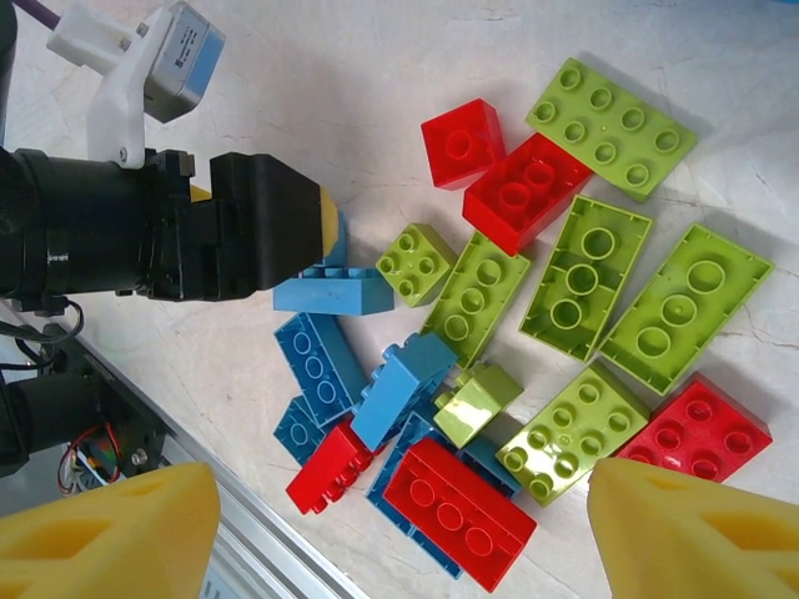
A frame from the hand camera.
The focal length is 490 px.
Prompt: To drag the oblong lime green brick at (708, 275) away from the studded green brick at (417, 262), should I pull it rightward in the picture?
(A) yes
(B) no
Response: A

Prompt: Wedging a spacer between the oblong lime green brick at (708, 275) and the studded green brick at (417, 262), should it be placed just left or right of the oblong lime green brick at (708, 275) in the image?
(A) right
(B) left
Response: B

